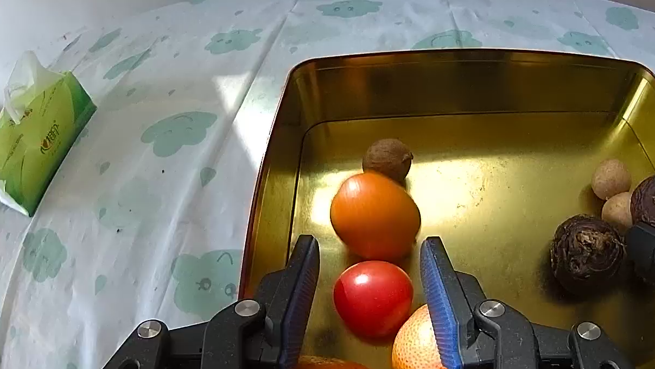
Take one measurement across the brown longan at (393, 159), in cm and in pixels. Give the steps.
Actual size ≈ 2.3 cm
Opposite edges: (367, 149), (410, 166)
Apparent size = √((410 - 367)² + (166 - 149)²) = 46 px
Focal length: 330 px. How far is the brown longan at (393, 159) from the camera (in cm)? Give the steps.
Depth = focal length · actual size / apparent size = 330 · 2.3 / 46 = 16.5 cm
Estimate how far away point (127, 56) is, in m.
0.324
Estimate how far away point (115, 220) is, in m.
0.173
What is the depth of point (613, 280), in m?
0.131
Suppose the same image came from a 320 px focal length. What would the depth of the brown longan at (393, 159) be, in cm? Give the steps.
Depth = focal length · actual size / apparent size = 320 · 2.3 / 46 = 16.0 cm
